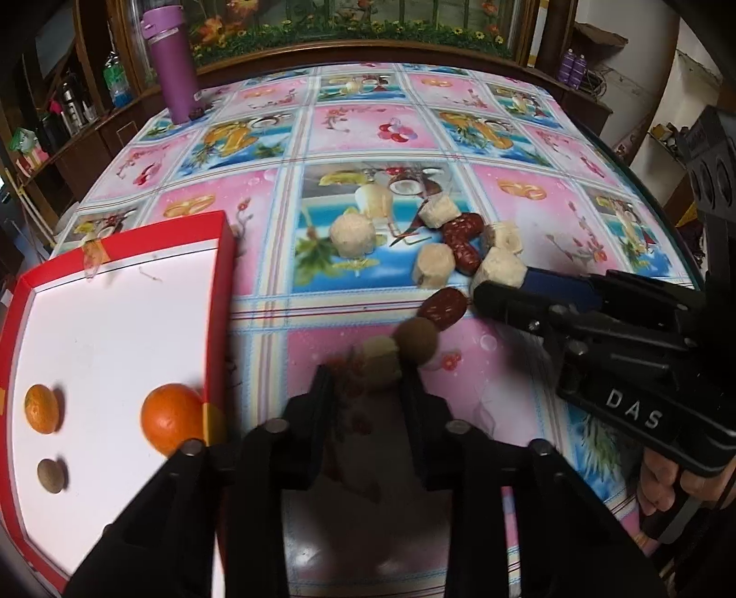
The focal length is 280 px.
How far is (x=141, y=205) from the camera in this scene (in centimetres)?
19.9

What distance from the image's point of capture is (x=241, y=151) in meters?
0.23

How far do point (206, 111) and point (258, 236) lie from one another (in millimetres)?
355

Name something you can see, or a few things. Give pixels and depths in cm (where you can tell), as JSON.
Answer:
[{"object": "purple flask", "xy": [174, 65]}, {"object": "red tray", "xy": [221, 295], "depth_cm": 13.1}, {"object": "round brown fruit", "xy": [416, 343], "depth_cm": 11.9}, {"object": "small beige chunk", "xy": [380, 359], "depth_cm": 11.6}, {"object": "red date", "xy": [444, 304], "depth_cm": 13.2}]

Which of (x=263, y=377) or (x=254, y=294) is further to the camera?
(x=254, y=294)

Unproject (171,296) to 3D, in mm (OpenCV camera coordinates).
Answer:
(-117, -4, 143)

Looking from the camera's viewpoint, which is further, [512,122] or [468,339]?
[512,122]

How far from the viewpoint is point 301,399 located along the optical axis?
95 mm

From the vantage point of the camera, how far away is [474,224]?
0.16 meters

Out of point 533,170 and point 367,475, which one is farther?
point 533,170

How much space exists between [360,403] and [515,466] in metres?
0.07

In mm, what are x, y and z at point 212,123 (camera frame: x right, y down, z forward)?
(-206, -245, 285)

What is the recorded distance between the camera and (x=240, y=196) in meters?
0.19

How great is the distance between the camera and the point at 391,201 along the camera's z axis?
7.43 inches

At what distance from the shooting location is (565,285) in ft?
0.39

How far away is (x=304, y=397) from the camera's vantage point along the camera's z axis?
0.316ft

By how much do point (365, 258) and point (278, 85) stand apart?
16.05 inches

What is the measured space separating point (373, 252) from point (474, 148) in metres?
0.18
